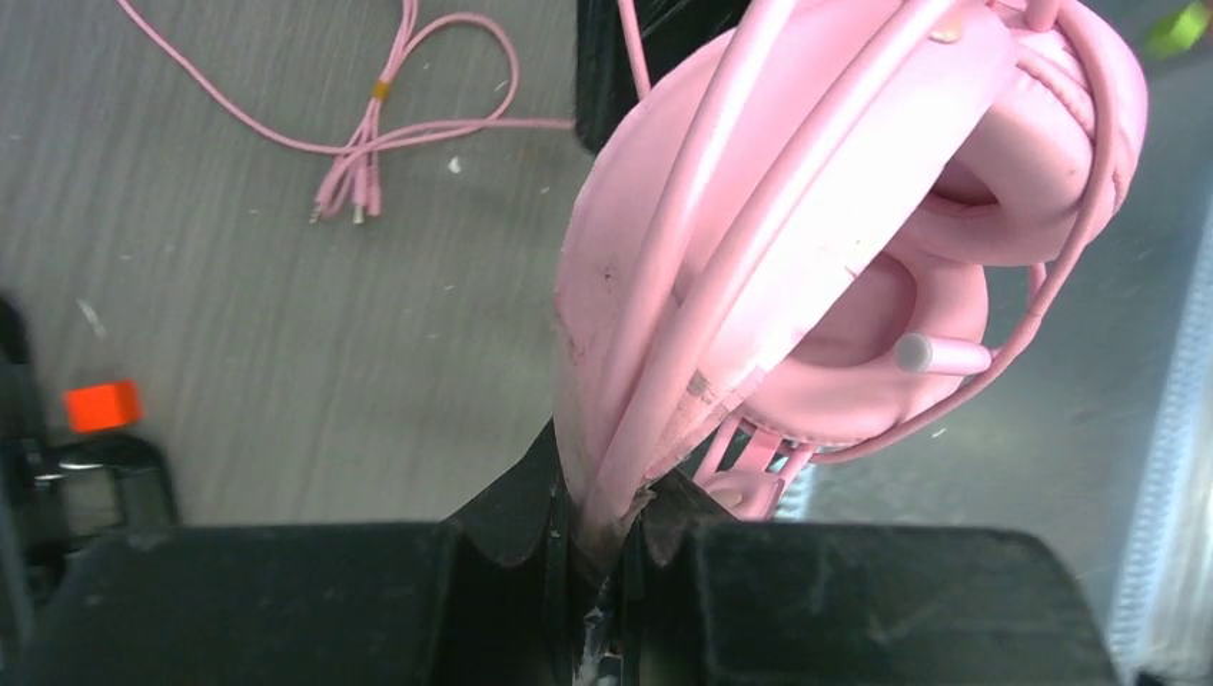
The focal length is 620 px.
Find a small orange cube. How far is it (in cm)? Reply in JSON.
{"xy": [103, 406], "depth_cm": 35.8}
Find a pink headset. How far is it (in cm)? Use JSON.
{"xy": [881, 146], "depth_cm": 9.0}
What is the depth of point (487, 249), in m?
0.429
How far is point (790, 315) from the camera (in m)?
0.087
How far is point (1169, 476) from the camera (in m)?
0.574
